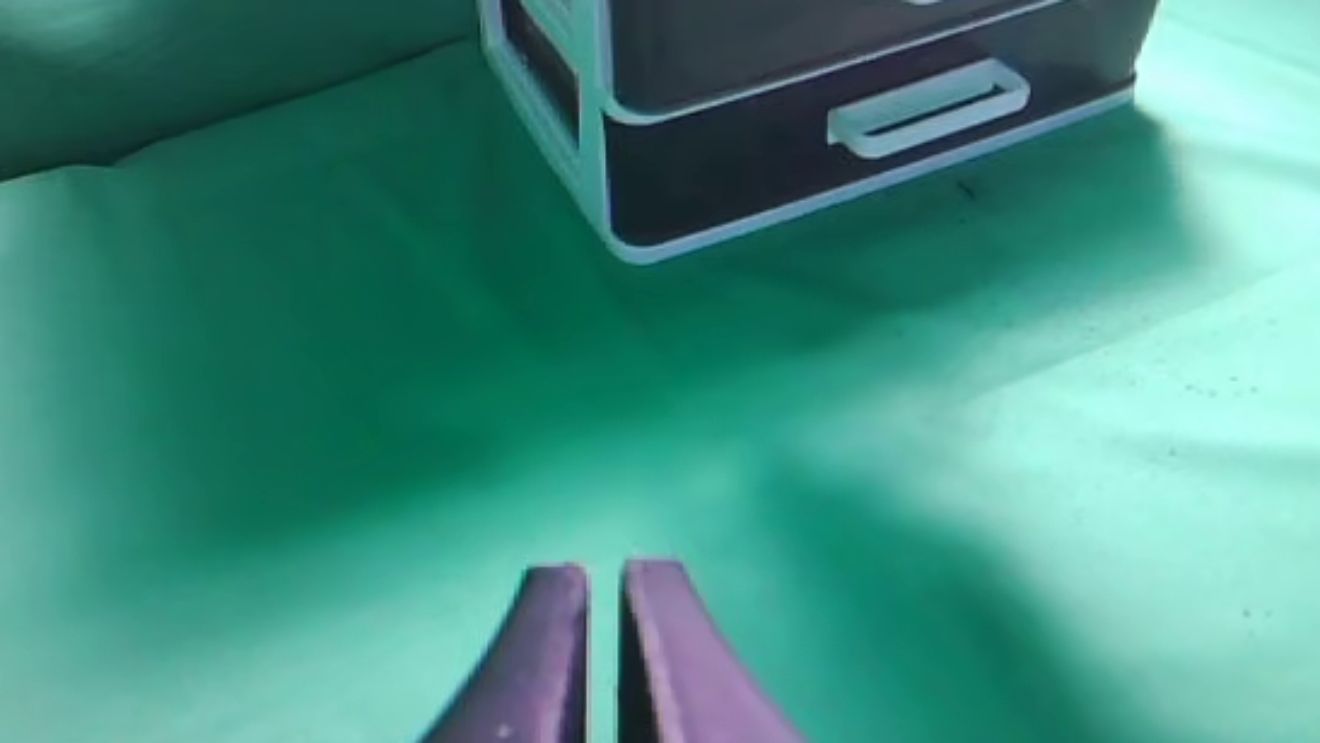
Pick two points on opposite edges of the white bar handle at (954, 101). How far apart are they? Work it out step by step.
Physical size ~ 10.7 cm
Edge pixels: (832, 142), (1022, 79)
Apparent size = sqrt((1022 - 832)**2 + (142 - 79)**2) = 200 px
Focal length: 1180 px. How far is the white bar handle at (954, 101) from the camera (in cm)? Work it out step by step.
Depth = focal length * physical size / apparent size = 1180 * 10.7 / 200 = 63.1 cm
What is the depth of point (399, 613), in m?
0.499
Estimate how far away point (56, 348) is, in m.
0.608
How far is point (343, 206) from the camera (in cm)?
67.5
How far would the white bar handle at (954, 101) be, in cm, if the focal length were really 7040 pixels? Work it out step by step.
Depth = focal length * physical size / apparent size = 7040 * 10.7 / 200 = 376.6 cm
